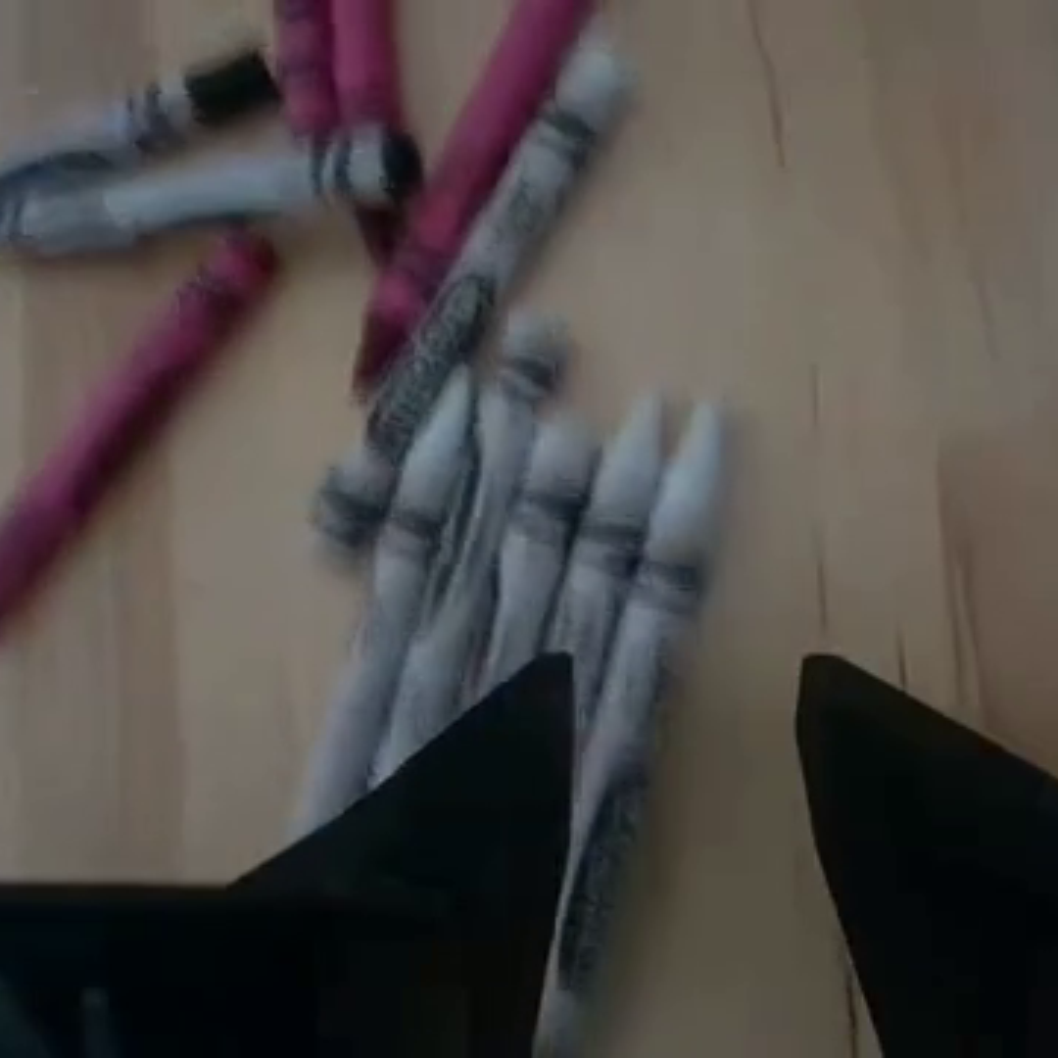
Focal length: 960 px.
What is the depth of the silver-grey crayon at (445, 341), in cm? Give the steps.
Actual size ~ 7.7 cm
Endpoints: (333, 534), (612, 58)
Size in pixels = sqrt((612 - 333)**2 + (534 - 58)**2) = 552 px
Distance = focal length * actual size / size in pixels = 960 * 7.7 / 552 = 13.4 cm
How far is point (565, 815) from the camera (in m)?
0.095
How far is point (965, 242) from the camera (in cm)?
12.4
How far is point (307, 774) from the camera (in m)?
0.129
